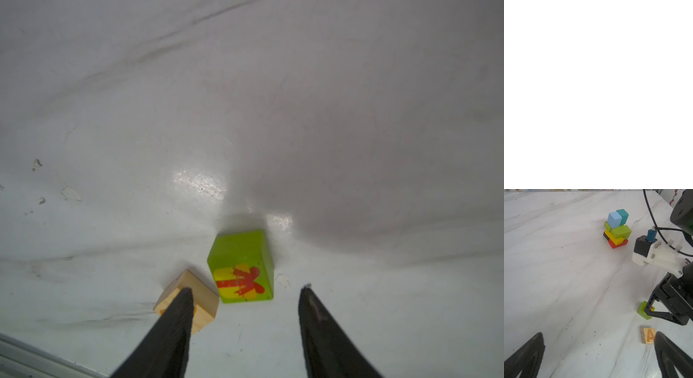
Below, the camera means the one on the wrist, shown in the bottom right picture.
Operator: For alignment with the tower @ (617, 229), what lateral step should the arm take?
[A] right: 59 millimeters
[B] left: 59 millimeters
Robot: A
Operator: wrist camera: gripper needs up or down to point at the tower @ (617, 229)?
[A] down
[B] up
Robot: B
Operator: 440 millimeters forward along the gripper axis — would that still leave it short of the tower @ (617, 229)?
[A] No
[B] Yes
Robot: A
